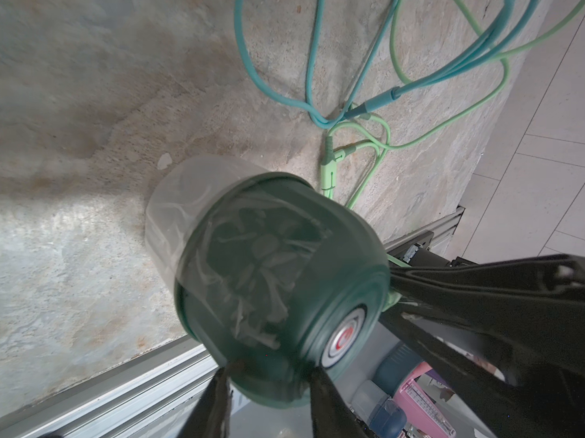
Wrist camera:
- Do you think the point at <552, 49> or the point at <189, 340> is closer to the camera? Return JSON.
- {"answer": "point at <189, 340>"}
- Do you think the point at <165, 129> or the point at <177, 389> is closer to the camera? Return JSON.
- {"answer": "point at <165, 129>"}
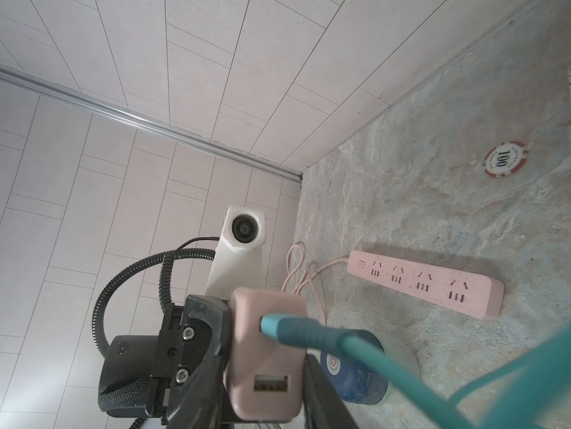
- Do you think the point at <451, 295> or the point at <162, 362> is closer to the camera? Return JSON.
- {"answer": "point at <162, 362>"}
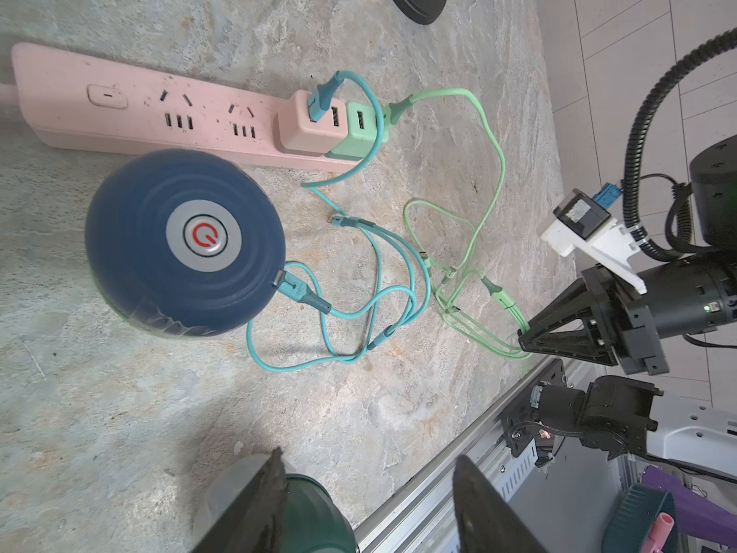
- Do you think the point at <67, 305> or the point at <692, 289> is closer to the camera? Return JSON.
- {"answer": "point at <67, 305>"}
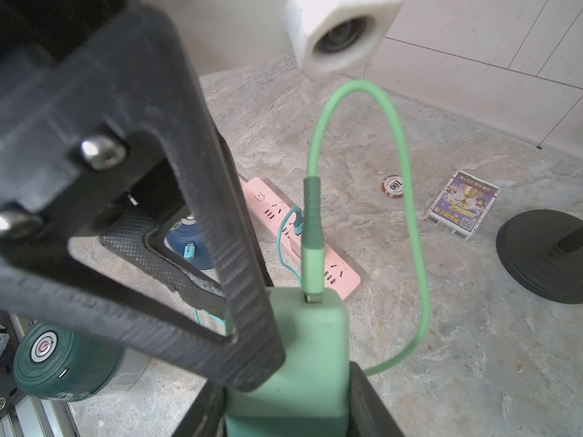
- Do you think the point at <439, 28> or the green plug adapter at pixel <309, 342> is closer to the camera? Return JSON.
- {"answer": "green plug adapter at pixel <309, 342>"}
